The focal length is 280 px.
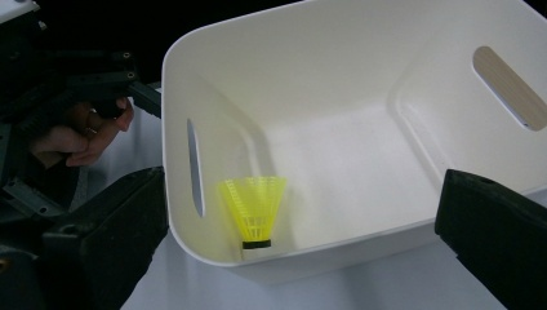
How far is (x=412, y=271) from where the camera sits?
24.9cm

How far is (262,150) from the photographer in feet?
1.066

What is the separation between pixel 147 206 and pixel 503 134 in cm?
27.3

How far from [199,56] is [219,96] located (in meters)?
0.048

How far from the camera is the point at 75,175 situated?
29.2 cm

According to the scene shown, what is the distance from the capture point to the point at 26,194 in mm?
164

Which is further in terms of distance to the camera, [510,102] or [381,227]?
[381,227]

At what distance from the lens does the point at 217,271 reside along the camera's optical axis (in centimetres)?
26.4

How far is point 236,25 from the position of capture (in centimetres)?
22.3

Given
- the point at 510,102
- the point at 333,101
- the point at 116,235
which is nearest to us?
the point at 116,235

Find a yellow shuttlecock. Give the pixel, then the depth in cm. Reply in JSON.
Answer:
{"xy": [253, 207], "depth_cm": 24.2}

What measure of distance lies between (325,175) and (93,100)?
0.225 metres

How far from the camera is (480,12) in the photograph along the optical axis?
230mm

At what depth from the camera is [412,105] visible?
326 mm

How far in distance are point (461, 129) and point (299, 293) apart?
0.727 feet

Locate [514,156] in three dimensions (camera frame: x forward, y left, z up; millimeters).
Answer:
(225, -196, -1)

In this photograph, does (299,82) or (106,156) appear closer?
(299,82)

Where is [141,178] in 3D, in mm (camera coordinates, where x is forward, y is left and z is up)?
(80, 38, -7)
